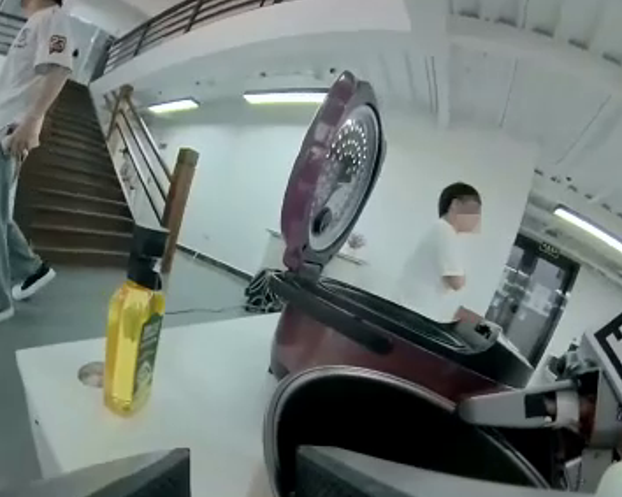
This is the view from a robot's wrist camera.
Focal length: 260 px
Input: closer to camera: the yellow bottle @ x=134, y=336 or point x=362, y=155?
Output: yellow bottle @ x=134, y=336
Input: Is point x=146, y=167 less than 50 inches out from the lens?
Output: Nope.
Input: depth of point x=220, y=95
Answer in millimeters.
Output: 3709
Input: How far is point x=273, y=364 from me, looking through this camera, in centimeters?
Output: 37.7
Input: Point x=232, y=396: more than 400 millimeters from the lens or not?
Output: Nope.
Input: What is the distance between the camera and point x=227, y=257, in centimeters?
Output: 360.1
